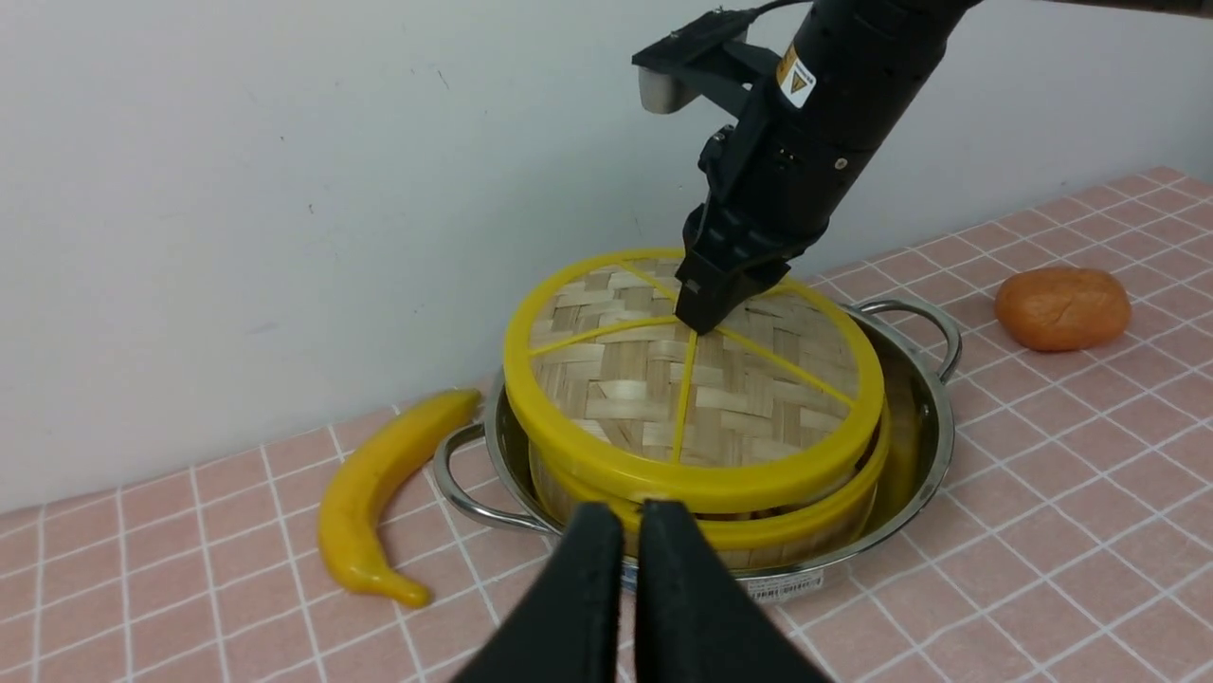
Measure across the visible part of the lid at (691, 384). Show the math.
True size: about 20.8 cm
Edges: (506, 335), (872, 433)
Size in the image = sqrt((872 - 506)^2 + (433 - 335)^2) = 379 px
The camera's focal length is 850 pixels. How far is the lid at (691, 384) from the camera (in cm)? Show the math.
Depth = focal length * true size / size in the image = 850 * 20.8 / 379 = 46.6 cm
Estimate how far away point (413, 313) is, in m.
0.611
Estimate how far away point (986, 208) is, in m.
0.790
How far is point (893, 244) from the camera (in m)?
0.760
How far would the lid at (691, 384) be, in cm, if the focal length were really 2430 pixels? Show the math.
Depth = focal length * true size / size in the image = 2430 * 20.8 / 379 = 133.4 cm
